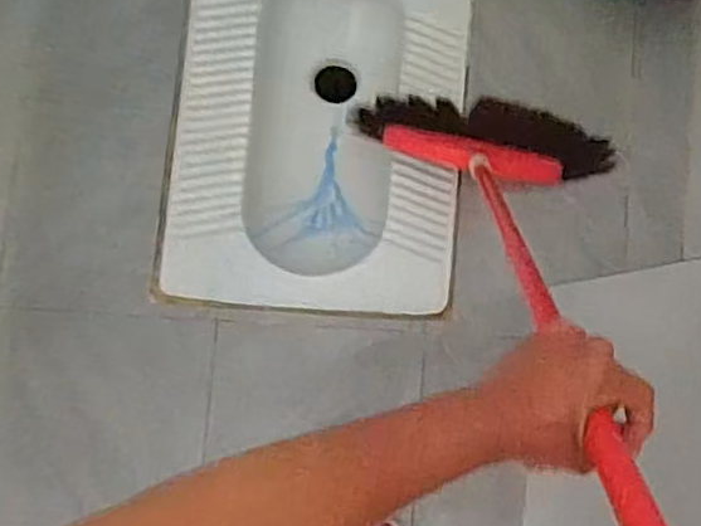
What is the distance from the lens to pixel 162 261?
1.312 meters

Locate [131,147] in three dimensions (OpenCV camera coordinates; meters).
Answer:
(-0.335, -0.186, 1.344)

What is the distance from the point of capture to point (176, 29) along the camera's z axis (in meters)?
1.368

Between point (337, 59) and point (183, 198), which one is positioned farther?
point (337, 59)

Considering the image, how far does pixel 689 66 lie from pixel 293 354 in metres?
0.780

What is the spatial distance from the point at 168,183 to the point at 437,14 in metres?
0.510

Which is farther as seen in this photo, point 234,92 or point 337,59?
point 337,59

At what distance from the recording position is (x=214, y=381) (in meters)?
1.310

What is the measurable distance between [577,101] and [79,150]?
0.788m

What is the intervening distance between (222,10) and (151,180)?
0.292m

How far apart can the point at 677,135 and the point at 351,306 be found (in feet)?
1.961

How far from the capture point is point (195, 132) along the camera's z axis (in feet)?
4.298

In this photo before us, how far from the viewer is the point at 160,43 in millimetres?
1362

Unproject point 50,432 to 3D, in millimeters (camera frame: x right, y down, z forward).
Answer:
(-435, 251, 1310)

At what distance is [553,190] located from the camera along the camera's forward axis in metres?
1.276

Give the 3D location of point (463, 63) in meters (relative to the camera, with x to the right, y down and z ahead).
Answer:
(0.190, -0.331, 1.291)

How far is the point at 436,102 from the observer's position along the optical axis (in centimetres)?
128.2

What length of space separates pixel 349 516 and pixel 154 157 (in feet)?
3.355

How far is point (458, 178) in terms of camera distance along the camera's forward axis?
1.268 meters

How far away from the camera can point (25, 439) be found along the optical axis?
130.3 centimetres
